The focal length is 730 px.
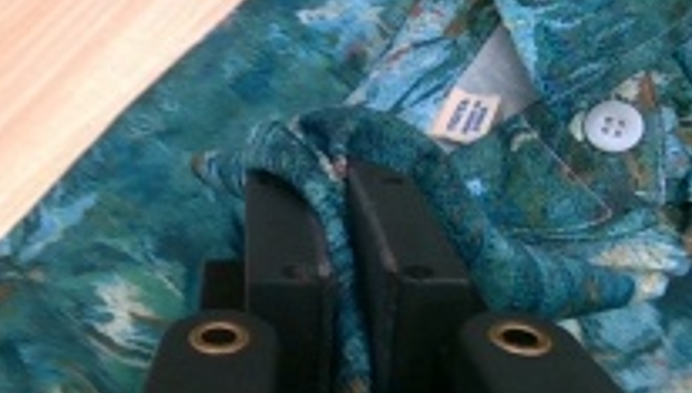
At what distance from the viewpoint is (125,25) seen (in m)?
0.259

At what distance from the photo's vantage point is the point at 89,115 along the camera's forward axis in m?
0.238

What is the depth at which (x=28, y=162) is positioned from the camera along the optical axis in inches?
9.01

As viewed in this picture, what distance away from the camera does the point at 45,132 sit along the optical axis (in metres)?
0.235

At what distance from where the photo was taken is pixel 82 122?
237mm

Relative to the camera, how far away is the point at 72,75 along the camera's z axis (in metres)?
0.246

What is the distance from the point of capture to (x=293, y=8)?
255mm
